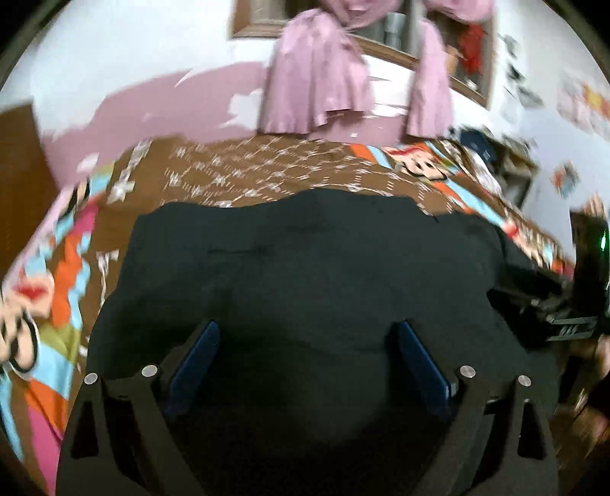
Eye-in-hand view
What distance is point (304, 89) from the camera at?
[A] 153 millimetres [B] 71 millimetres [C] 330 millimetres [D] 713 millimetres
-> [D]
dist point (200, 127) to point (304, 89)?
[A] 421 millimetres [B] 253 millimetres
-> [A]
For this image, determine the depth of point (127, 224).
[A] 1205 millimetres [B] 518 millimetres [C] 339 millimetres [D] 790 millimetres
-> [C]
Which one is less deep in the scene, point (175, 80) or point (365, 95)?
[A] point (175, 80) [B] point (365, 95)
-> [A]
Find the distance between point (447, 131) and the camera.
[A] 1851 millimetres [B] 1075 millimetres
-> [B]
